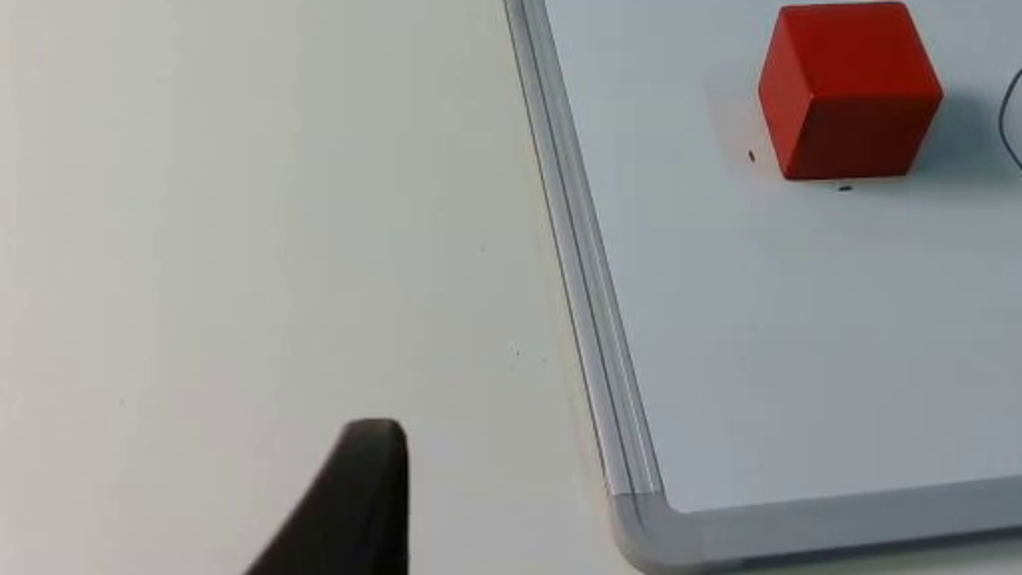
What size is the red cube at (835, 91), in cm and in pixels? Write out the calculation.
Actual size ≈ 7.3 cm
Opposite edges: (759, 94), (940, 87)
Size in pixels = √((940 - 759)² + (94 - 87)²) = 181 px
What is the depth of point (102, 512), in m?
0.40
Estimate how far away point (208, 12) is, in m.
0.55
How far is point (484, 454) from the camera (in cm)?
41.5
